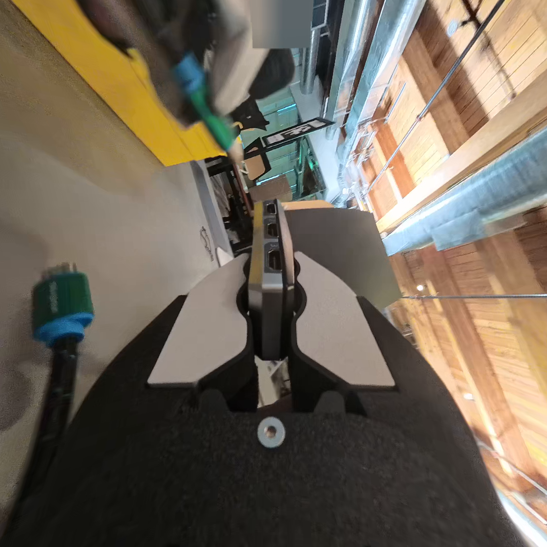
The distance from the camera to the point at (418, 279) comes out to 4887 mm.
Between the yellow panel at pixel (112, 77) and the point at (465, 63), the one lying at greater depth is the point at (465, 63).
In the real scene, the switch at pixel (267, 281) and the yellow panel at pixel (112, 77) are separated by 301 mm, point to point.
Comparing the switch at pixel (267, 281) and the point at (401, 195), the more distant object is the point at (401, 195).
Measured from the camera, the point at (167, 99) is 99 mm away.
